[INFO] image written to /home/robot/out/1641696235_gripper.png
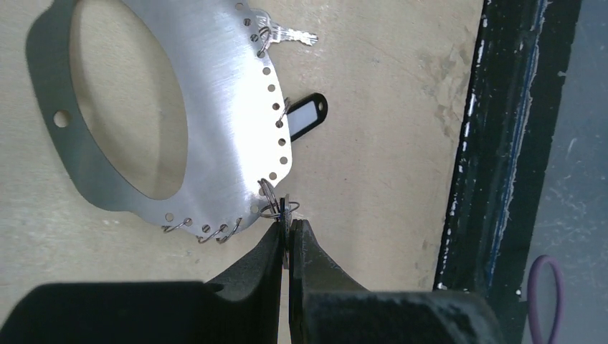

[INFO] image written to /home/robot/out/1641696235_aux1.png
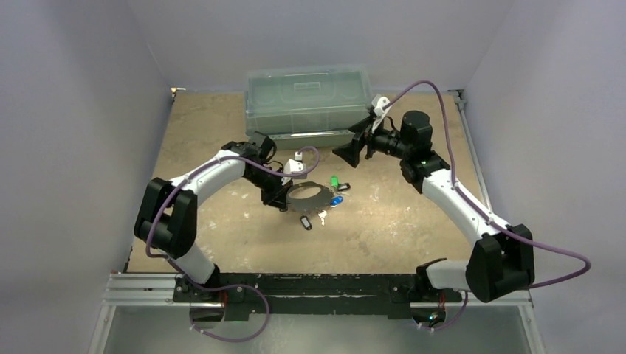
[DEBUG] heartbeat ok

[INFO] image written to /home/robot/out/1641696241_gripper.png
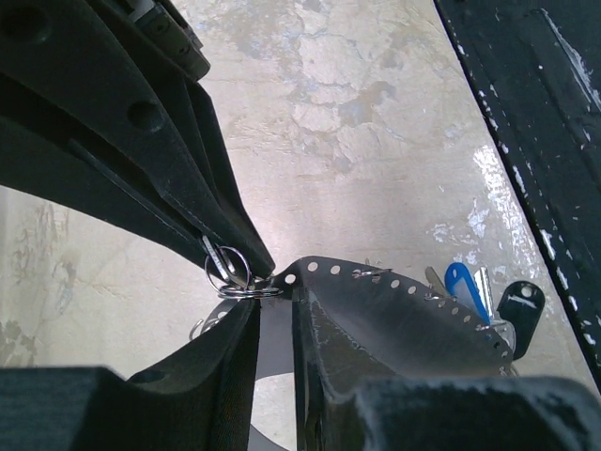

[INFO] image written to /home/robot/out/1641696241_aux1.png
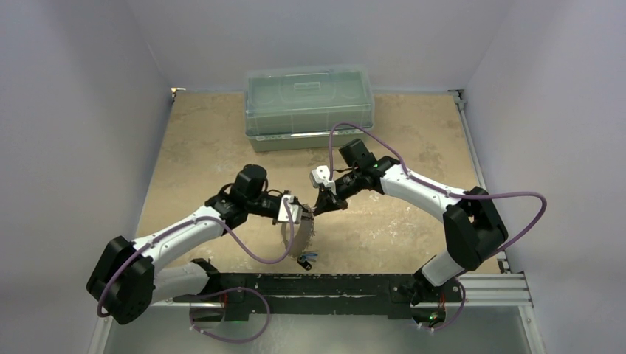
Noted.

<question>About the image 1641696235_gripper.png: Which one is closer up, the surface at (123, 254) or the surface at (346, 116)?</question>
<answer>The surface at (123, 254).</answer>
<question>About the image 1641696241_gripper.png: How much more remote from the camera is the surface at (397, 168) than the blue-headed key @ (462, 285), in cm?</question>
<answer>Approximately 4.6 cm.</answer>
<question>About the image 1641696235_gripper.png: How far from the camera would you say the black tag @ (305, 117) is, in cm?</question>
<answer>Approximately 21.3 cm.</answer>
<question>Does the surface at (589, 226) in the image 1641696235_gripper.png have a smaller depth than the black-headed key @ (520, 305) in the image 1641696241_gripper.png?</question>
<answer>No.</answer>
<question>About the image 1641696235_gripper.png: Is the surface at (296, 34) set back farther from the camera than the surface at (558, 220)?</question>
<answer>No.</answer>
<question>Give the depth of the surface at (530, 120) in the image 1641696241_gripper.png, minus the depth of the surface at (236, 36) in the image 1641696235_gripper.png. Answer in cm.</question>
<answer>8.1 cm.</answer>
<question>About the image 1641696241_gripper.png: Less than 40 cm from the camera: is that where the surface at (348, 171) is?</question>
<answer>Yes.</answer>
